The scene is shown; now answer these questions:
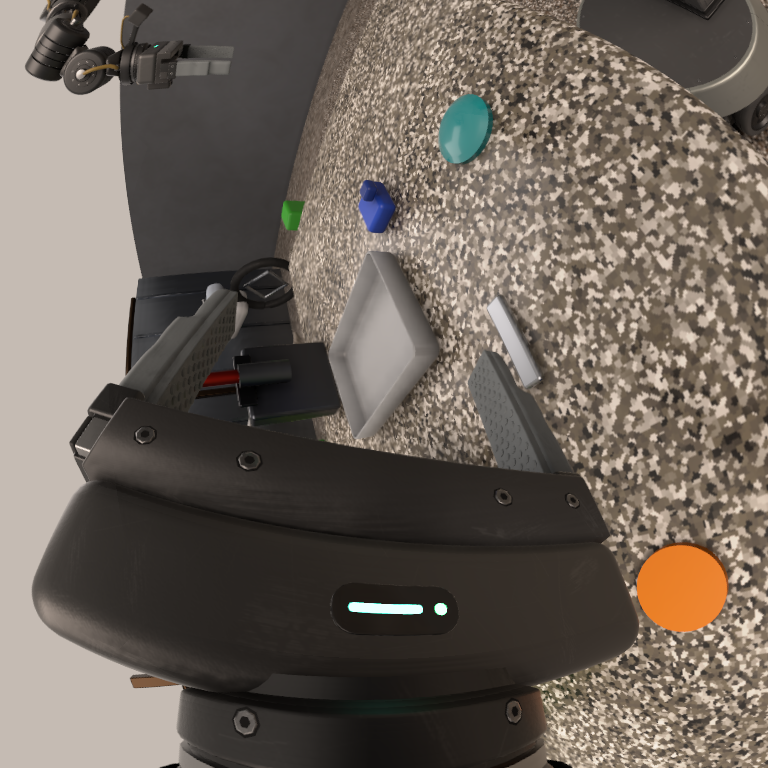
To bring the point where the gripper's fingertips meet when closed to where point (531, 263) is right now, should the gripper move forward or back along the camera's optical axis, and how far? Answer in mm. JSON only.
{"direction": "forward", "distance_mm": 58}

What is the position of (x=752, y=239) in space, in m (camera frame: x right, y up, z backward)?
(0.164, 0.064, -0.083)

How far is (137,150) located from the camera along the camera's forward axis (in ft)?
8.814

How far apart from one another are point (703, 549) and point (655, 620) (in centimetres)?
5.8

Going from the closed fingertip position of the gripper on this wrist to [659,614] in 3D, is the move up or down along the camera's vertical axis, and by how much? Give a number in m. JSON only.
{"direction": "down", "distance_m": 0.155}

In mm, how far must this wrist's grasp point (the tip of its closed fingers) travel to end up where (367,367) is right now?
303

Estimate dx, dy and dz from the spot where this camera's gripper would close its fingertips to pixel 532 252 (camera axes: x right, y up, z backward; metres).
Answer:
(0.109, 0.067, -0.055)

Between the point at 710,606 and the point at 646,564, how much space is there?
0.051m

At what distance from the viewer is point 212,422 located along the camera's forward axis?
0.200ft

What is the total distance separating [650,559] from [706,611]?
0.167 ft

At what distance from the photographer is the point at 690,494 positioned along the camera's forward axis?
125 mm

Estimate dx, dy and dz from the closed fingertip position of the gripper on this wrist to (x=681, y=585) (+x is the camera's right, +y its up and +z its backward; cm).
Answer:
(17.3, -13.0, 3.2)

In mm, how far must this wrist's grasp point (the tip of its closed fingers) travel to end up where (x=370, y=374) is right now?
297

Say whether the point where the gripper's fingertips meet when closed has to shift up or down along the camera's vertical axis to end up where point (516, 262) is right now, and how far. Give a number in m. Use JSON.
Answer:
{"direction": "up", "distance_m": 0.064}

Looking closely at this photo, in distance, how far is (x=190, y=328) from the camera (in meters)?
0.103

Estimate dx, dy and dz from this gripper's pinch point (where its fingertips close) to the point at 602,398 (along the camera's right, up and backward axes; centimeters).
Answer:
(13.7, -2.8, -2.4)

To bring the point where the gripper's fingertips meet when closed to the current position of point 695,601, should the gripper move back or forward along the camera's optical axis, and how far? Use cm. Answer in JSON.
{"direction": "back", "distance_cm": 4.2}

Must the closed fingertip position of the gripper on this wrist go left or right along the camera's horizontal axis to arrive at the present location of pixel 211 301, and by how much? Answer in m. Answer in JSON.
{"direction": "left", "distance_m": 0.056}

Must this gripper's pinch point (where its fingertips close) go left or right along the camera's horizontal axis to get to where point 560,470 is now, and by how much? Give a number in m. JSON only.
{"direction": "right", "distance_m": 0.066}

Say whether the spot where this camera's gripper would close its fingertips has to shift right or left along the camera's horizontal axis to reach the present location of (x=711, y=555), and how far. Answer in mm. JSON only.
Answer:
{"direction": "right", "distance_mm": 178}
